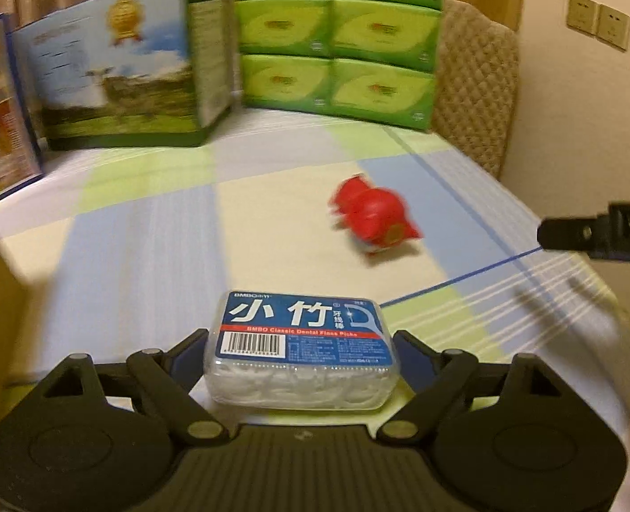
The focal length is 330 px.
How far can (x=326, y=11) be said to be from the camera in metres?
0.317

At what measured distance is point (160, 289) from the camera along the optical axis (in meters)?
0.206

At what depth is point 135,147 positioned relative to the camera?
1.145 ft

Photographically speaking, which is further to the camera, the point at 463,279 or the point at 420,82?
the point at 420,82

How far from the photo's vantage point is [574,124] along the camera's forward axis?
54.3cm

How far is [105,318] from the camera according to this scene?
185 millimetres

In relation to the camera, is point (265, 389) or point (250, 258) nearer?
point (265, 389)

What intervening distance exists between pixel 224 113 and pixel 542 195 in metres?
0.756

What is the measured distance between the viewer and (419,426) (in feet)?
0.203

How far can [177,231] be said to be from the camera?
0.246 m

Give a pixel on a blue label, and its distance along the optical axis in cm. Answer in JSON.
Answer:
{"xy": [302, 351], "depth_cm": 12.7}

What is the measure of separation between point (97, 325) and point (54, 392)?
0.455 feet

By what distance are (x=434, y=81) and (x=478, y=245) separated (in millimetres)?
222

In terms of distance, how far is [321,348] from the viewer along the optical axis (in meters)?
0.129

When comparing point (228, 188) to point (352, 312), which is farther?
point (228, 188)

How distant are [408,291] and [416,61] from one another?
287 millimetres

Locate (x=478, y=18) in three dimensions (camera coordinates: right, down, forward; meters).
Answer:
(0.336, -0.475, 0.483)

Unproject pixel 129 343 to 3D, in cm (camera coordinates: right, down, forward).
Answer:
(-11.2, 5.3, 17.5)
